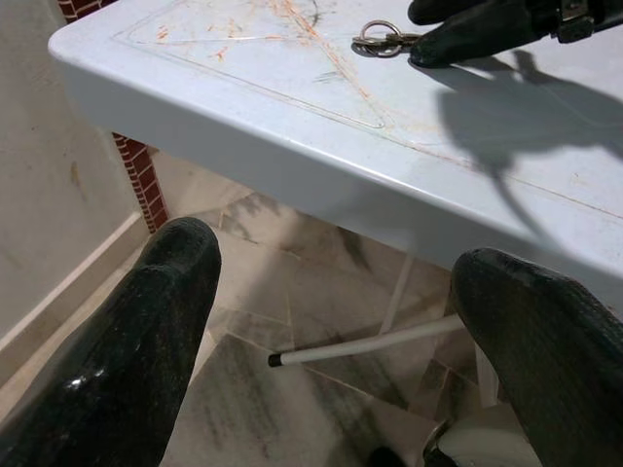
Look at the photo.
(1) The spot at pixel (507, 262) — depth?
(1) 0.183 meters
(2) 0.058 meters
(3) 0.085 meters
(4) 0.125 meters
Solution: (3)
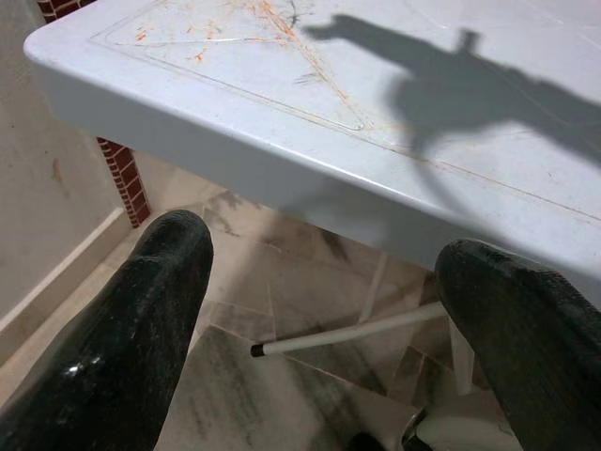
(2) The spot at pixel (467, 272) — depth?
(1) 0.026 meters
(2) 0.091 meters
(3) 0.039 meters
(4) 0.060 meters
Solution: (2)
